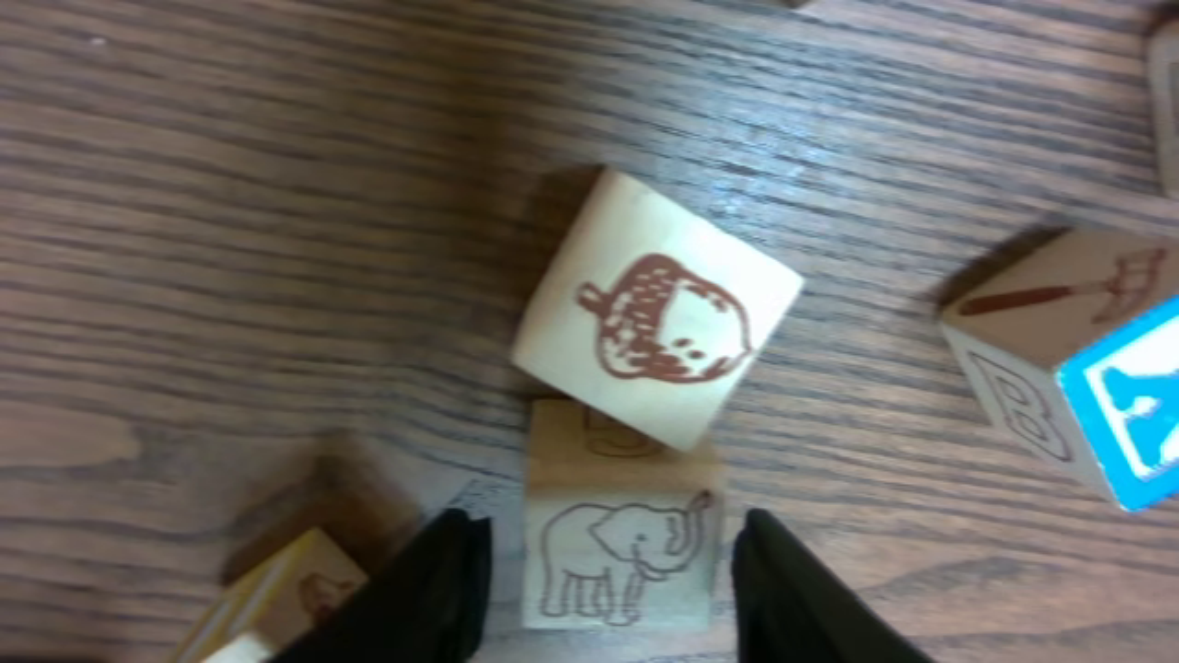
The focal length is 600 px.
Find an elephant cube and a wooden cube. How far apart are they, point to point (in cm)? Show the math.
Elephant cube: at (623, 512), depth ≈ 9.1 cm
Wooden cube: at (1062, 334), depth ≈ 9.0 cm
Difference across the image ≈ 7.2 cm
Depth difference = 9.1 - 9.0 = 0.1 cm
Straight-line distance = √(difference across the image² + depth difference²) = √(7.2² + 0.1²) = 7.2 cm
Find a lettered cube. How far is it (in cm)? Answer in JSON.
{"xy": [284, 597], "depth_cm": 10.6}
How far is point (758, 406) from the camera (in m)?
0.122
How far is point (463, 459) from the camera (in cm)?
12.4
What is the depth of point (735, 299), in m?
0.082
